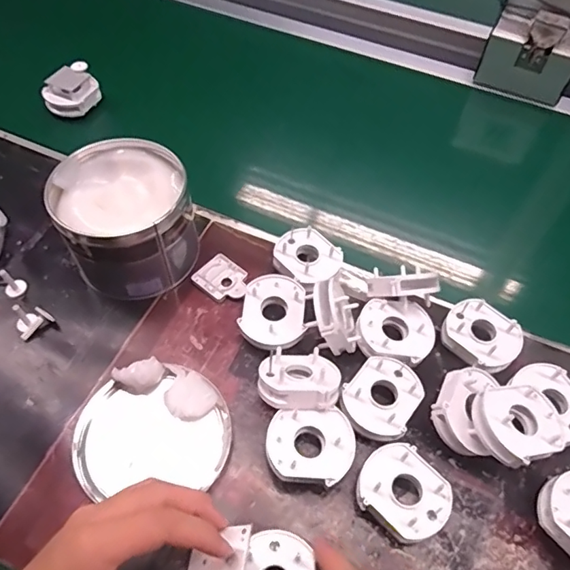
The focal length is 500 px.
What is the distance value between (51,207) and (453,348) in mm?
410

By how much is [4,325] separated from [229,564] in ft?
1.080

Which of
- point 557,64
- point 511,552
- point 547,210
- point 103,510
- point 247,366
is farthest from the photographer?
point 547,210

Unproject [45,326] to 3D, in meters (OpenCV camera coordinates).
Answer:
(-0.237, 0.041, 0.493)

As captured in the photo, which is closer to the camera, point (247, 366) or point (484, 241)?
point (247, 366)

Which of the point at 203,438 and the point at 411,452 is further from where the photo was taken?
the point at 203,438

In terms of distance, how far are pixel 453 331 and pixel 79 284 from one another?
382 mm

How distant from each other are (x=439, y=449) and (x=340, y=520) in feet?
0.353

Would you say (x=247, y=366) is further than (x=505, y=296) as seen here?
No

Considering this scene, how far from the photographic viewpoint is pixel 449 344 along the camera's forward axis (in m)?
0.479

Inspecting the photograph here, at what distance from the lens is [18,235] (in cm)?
55.7

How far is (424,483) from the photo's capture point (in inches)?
15.39

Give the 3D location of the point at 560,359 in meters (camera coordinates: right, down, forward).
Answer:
(0.273, 0.074, 0.495)

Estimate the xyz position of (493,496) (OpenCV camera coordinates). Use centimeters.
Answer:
(17.4, 17.6, 41.6)

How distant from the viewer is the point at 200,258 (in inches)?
21.37

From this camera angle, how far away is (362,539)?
397 mm

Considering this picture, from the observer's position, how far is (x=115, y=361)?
1.558ft

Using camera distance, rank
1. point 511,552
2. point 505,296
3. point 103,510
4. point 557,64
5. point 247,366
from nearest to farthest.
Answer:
point 103,510 → point 511,552 → point 247,366 → point 557,64 → point 505,296

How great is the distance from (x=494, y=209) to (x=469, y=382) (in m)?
0.629

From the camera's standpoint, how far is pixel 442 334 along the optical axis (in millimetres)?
485

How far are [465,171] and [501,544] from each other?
69.7 cm

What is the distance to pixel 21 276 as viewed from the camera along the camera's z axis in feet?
1.725

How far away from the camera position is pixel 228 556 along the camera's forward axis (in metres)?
0.309
